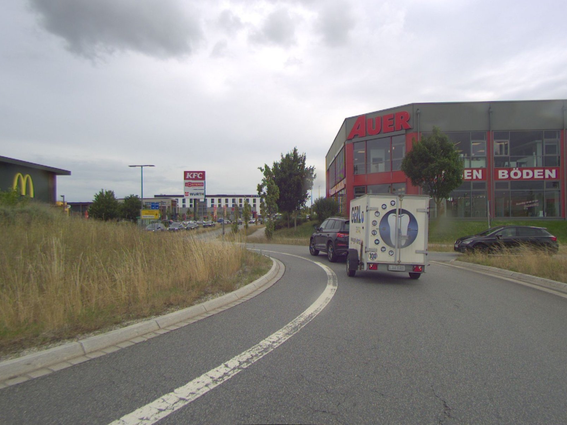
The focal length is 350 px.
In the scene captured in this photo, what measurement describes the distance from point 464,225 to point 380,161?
459 inches

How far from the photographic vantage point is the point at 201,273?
7.51 meters

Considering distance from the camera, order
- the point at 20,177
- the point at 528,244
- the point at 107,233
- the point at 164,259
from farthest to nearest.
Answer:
the point at 20,177, the point at 528,244, the point at 107,233, the point at 164,259

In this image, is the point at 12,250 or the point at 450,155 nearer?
the point at 12,250

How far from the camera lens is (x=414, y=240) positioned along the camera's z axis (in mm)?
7916

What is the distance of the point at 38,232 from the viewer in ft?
27.1

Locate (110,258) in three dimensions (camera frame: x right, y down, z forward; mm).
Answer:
(-4006, 1009, 8007)

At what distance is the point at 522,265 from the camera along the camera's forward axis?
10760mm

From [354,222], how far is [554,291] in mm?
4597

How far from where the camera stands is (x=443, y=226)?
92.5ft

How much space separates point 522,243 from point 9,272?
1445 cm

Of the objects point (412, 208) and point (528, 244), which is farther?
point (528, 244)

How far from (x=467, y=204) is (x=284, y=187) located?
18.3 meters

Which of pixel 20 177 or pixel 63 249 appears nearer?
pixel 63 249

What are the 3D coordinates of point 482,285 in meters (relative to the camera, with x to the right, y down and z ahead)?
(4.69, 1.64, 8.24)

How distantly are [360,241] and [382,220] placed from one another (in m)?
0.70

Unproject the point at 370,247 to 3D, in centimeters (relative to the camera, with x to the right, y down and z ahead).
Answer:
(198, 77, 798)

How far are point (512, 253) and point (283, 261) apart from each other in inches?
327

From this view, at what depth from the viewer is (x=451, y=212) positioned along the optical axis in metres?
36.9

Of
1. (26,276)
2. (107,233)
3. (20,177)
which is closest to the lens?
(26,276)

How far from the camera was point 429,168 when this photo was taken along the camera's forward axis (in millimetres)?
25854

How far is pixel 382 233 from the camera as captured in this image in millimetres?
7933

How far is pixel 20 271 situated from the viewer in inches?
243
